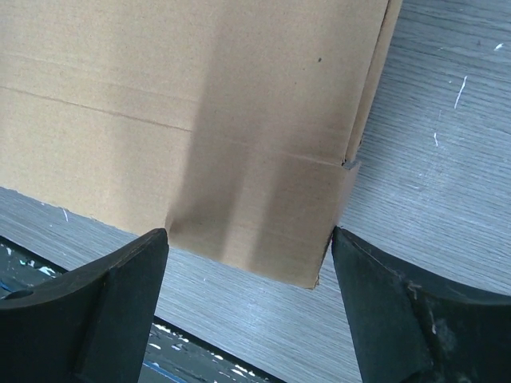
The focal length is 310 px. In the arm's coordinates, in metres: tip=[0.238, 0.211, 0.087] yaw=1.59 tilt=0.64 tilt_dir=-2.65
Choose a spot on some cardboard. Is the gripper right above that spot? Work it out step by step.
Cardboard: pixel (206, 120)
Spot straight below the gripper: (246, 232)
Error right in the picture: about -0.017 m
Error up in the picture: about 0.051 m
Picture right, in the arm's axes = (cos(yaw), sin(yaw)) = (cos(1.59), sin(1.59)) = (-0.019, 1.000)
Picture up, in the arm's axes = (-sin(yaw), cos(yaw)) = (-1.000, -0.019)
Move = error right * picture right + error up * picture up = -0.017 * (-0.019, 1.000) + 0.051 * (-1.000, -0.019) = (-0.051, -0.018) m
New position = tip + move = (0.238, 0.211) + (-0.051, -0.018) = (0.187, 0.193) m
Distance to move = sqrt((-0.051)^2 + (-0.018)^2) = 0.054 m
Lined up (within 0.02 m)? 0.054 >= 0.02, so no
